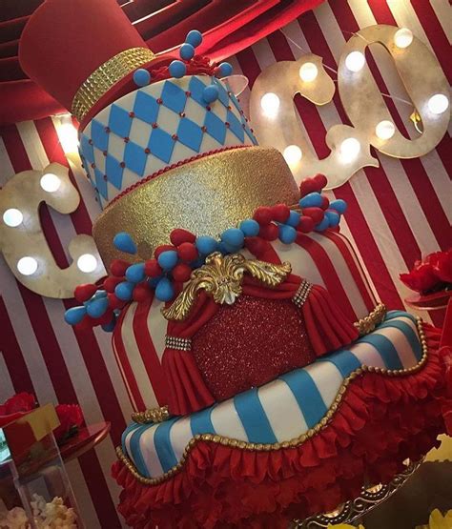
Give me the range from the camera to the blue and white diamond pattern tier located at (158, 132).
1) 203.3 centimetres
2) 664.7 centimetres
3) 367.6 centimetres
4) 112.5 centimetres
4)
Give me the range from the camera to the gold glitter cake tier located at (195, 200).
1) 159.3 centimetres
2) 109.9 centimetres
2)
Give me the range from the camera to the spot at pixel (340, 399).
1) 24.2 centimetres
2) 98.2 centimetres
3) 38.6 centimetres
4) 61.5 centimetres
2)
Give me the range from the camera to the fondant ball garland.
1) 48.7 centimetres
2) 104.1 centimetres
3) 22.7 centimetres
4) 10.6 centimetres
2)
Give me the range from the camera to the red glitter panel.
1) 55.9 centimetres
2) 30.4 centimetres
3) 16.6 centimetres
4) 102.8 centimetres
4)
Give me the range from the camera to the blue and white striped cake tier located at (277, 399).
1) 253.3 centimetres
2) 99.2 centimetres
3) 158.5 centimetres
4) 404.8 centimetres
2)
